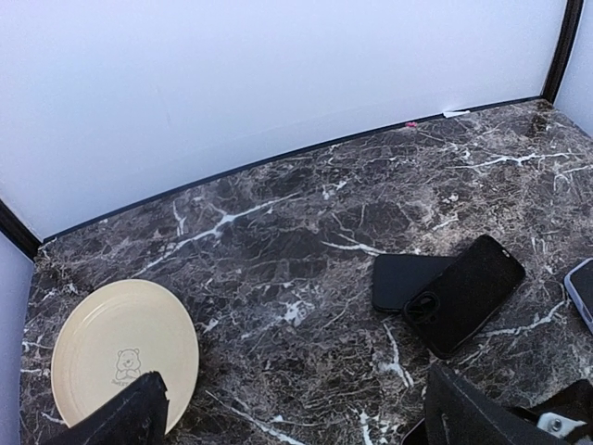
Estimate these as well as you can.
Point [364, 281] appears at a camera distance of 338 mm.
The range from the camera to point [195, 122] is 426 mm.
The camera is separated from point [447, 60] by 457 mm.
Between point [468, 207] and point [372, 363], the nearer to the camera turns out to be point [372, 363].
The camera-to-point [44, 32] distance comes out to 259 mm.
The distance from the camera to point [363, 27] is 386 mm.
